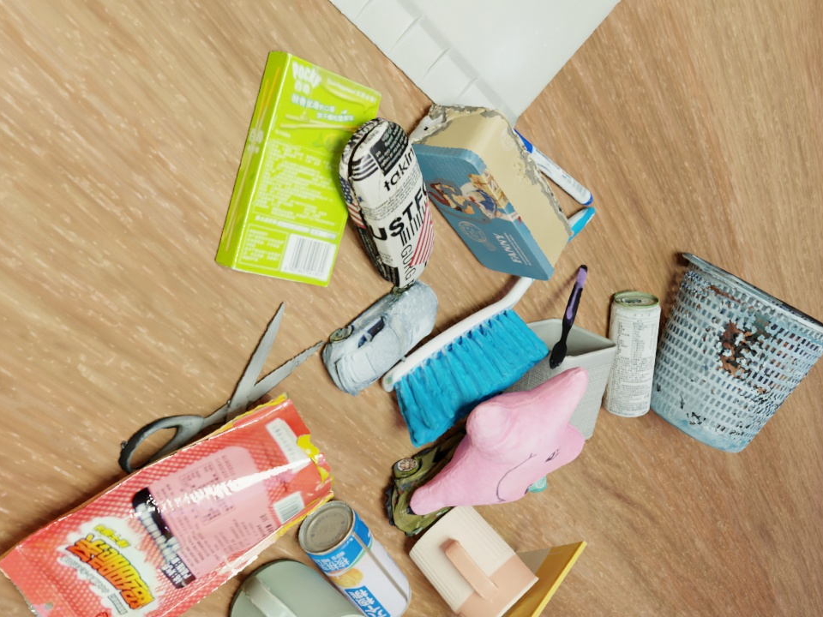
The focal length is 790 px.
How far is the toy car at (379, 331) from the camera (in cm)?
67.8
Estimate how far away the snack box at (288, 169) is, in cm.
58.1
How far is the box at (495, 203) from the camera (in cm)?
69.1
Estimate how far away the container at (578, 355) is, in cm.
83.2
